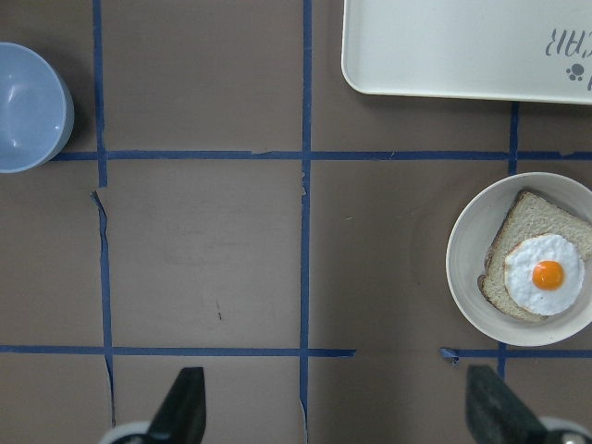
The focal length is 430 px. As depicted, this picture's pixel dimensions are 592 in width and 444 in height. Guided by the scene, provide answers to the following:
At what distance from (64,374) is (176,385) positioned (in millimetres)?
493

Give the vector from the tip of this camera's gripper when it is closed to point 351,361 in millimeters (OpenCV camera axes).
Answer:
(51, 113, 364)

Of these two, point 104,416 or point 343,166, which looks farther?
point 104,416

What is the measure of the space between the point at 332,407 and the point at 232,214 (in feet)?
0.88

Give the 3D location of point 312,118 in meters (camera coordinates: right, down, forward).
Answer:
(0.014, -0.119, 0.497)

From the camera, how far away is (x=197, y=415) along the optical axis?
13.6 cm

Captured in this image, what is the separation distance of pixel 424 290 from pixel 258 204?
224mm

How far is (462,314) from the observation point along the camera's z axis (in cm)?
51.5

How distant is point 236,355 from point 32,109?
37.6 cm

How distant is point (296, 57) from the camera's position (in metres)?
0.49

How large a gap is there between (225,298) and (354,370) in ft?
0.60

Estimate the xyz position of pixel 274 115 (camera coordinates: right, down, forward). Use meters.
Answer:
(-0.030, -0.123, 0.497)

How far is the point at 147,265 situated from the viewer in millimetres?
516

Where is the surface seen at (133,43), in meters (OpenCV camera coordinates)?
(-0.191, -0.205, 0.491)

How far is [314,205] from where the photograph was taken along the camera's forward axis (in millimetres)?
507

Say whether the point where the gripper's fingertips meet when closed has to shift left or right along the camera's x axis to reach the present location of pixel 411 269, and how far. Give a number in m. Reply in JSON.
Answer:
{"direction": "right", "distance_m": 0.121}

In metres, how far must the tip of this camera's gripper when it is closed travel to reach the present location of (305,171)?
0.36

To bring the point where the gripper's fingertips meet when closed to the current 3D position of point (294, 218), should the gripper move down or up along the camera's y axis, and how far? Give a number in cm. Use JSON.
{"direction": "up", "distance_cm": 6.1}

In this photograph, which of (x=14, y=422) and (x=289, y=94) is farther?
(x=14, y=422)

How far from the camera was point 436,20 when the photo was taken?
48.3 centimetres

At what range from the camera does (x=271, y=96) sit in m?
0.49

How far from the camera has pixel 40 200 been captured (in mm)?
510

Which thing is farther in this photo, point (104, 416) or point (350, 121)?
point (104, 416)

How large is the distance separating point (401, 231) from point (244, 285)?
199mm

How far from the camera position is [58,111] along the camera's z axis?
0.49 metres
